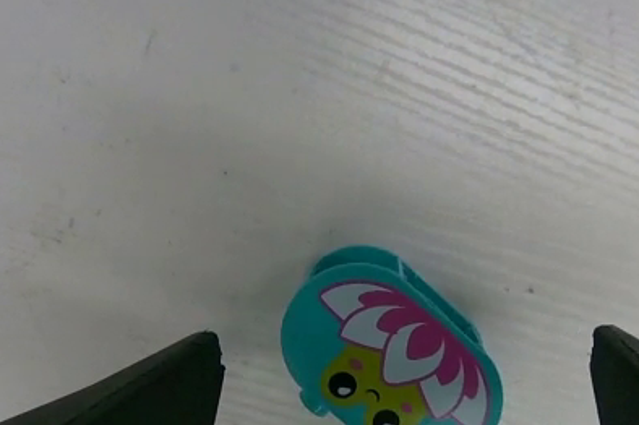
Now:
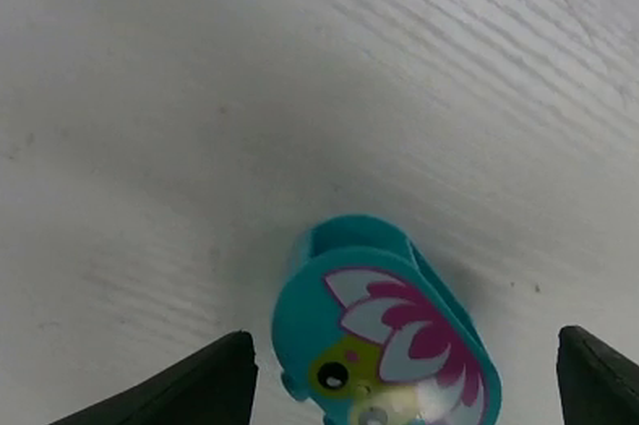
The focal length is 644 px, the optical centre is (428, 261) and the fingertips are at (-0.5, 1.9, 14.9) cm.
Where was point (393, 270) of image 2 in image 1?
[380, 280]
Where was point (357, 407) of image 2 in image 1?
[370, 413]
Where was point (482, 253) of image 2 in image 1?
[474, 264]
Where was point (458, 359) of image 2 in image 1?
[453, 355]
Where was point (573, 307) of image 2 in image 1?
[569, 302]
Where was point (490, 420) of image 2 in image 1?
[495, 410]
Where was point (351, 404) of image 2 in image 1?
[363, 411]
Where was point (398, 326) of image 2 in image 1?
[393, 331]
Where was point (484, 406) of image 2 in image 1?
[486, 396]
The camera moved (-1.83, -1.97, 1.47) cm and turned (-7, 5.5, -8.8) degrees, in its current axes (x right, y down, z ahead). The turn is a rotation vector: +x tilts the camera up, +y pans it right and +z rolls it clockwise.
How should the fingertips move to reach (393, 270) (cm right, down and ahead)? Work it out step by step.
In image 1: (380, 280)
Lens distortion: small
Corrected for the turn = (380, 280) rotated by (7, -5.5, 8.8) degrees = (321, 189)
Shift in y = 189 - 270 = -81 px
Pixels from centre = 189 - 261 = -72 px
Depth = (focal length * move down - pixels from centre * move ahead) / shift = (644 * (-1.97) - (-72) * 1.47) / (-81) = (-1268.68 - (-105.84)) / (-81) = -1162.84 / (-81) = 14.4 cm
Right of the camera = (x - centre x) * depth / focal length = (393 - 428) * 14.4 / 644 = -0.8 cm
Down from the camera = (y - centre y) * depth / focal length = (270 - 261) * 14.4 / 644 = 0.2 cm
Offset = (right, down, depth) - fingertips = (-0.8, 0.2, 14.4) - (-0.5, 1.9, 14.9) = (-0.3, -1.7, -0.5) cm
If I closed now, would that point be between the fingertips? maybe
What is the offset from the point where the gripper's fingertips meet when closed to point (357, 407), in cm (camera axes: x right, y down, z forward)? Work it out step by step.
In image 1: (370, 413)
Lens distortion: small
Corrected for the turn = (370, 413) rotated by (7, -5.5, 8.8) degrees = (292, 318)
Shift in y = 318 - 407 = -89 px
Pixels from centre = 318 - 261 = 57 px
Depth = (focal length * move down - pixels from centre * move ahead) / shift = (644 * (-1.97) - 57 * 1.47) / (-89) = (-1268.68 - 83.79) / (-89) = -1352.47 / (-89) = 15.2 cm
Right of the camera = (x - centre x) * depth / focal length = (357 - 428) * 15.2 / 644 = -1.7 cm
Down from the camera = (y - centre y) * depth / focal length = (407 - 261) * 15.2 / 644 = 3.4 cm
Offset = (right, down, depth) - fingertips = (-1.7, 3.4, 15.2) - (-0.5, 1.9, 14.9) = (-1.2, 1.5, 0.3) cm
If I closed now, would that point be between the fingertips? maybe
